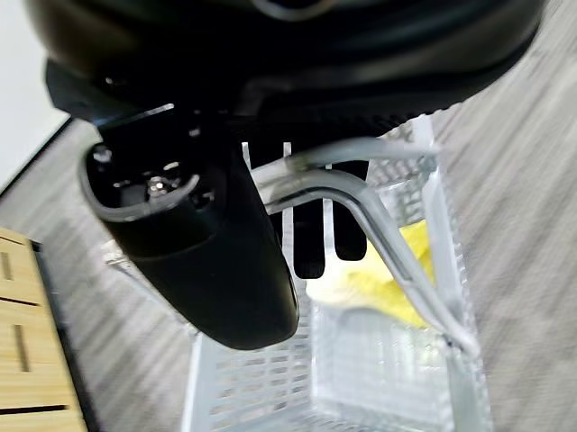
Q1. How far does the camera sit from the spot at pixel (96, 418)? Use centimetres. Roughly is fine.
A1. 85 centimetres

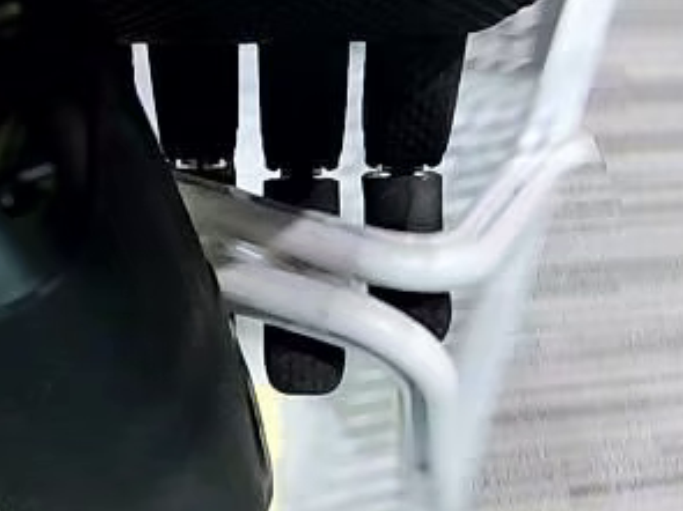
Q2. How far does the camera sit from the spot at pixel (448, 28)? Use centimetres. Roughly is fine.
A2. 8 centimetres

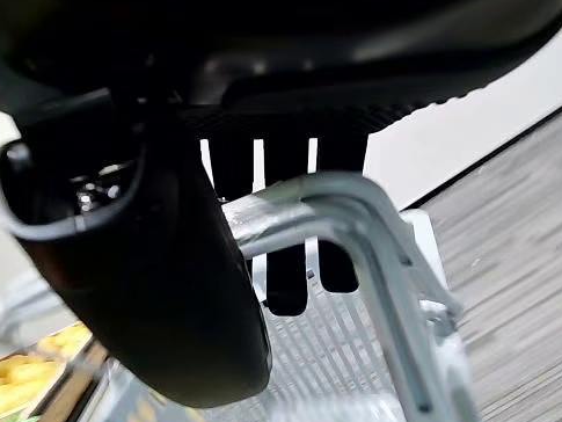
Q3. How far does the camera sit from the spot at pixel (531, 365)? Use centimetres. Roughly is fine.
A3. 86 centimetres

